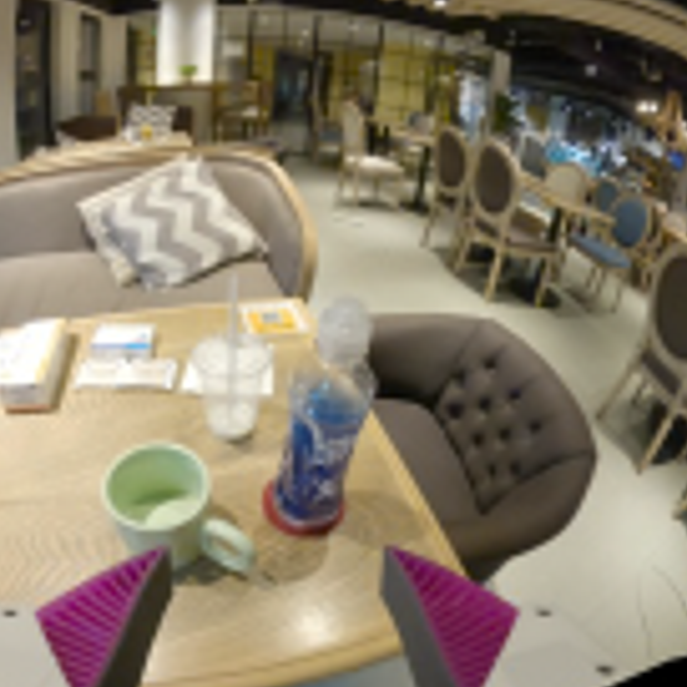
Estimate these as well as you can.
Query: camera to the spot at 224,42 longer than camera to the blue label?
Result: Yes.
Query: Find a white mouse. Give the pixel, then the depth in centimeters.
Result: I don't see any white mouse in this image.
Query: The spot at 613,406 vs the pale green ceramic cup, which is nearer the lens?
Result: Between the spot at 613,406 and the pale green ceramic cup, the lens is nearest to the pale green ceramic cup.
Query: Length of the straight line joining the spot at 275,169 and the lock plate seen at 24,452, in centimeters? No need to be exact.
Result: The camera can't see the lock plate from here.
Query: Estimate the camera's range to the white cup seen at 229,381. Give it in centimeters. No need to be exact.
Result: From the lens, the white cup seen at 229,381 is about 46 centimetres away.
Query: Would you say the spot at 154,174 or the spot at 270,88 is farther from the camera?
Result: Of the spot at 154,174 and the spot at 270,88, the camera is farther from the spot at 270,88.
